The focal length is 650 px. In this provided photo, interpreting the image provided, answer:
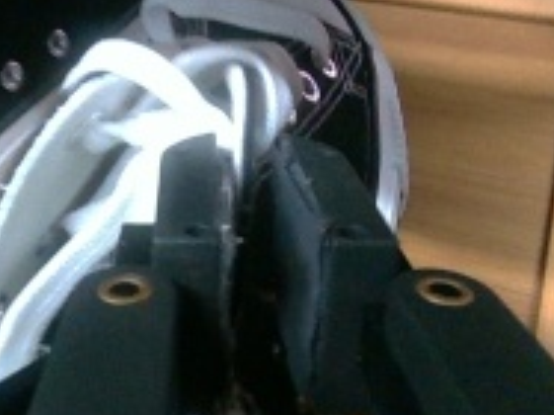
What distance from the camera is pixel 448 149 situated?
217 mm

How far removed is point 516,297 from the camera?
180mm

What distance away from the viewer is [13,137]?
7.34 inches

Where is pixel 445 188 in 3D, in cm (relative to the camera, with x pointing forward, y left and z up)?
(20.6, -5.0, 0.6)

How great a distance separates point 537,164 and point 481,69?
0.049m

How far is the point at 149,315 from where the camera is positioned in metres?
0.066

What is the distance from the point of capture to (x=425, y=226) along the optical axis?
7.76 inches

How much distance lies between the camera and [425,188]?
0.678 ft

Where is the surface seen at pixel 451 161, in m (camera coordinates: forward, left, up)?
(0.213, -0.054, 0.015)

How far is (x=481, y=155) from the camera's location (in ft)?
0.702

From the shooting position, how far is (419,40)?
0.256 metres

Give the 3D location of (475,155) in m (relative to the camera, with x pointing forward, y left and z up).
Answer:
(0.214, -0.062, 0.017)

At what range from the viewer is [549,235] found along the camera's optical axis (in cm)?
19.3
